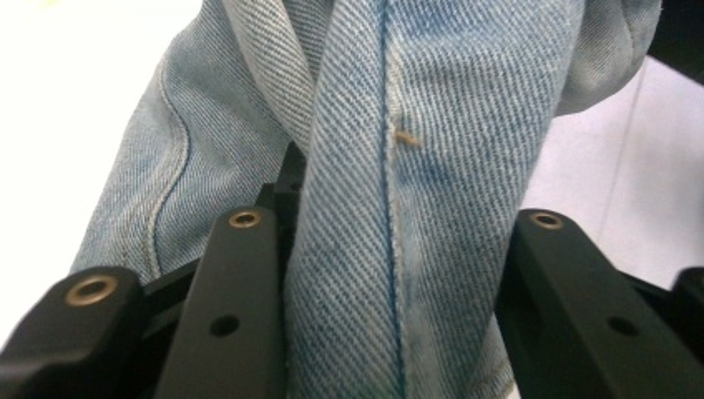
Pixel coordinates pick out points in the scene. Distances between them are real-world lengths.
(1) How much is the distance from the point at (306,80) to the point at (409,65)? A rough figure will do.
Solution: 1 inch or so.
(2) How far apart are the point at (653,205) and the denim near (432,100) in real space, point to point? A rough figure will do.
Solution: ~12 inches
(3) In this photo, does the denim near (432,100) lie less than 4 inches from the point the shot was taken from?
Solution: Yes
(4) Determine whether the point at (331,87) is positioned at a distance of less than 5 inches from the camera.
Solution: Yes
(5) How far away does the point at (409,65) sit from the point where this was shot? A rough figure will do.
Solution: Its depth is about 3 inches.
(6) Is the point at (208,143) farther from the camera than the point at (653,205), or is it the other way around?
Solution: The point at (653,205), by depth.
(7) What is the Euclidean distance between the point at (208,143) and the point at (527,220)? A rough figure will do.
Solution: They're about 4 inches apart.
(8) I want to know how far the point at (306,80) is from the camera. A rough figure will do.
Solution: The camera is 3 inches from the point at (306,80).
